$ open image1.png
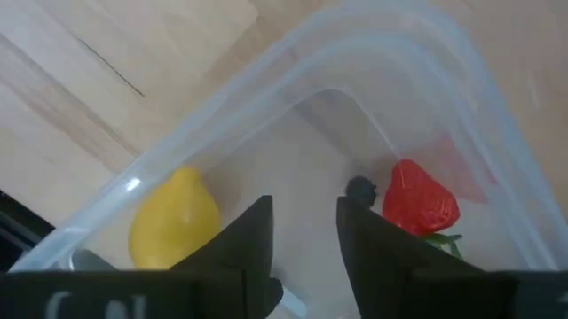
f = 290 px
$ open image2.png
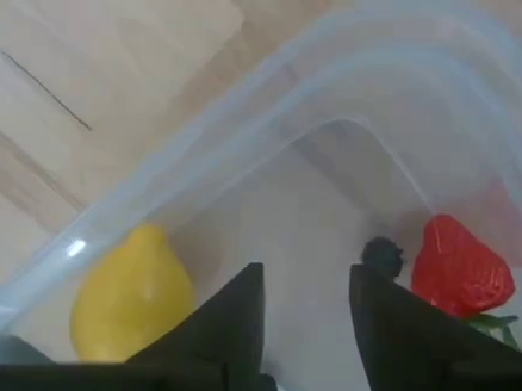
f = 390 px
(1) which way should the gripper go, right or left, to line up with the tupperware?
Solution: right
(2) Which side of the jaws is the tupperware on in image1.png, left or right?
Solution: right
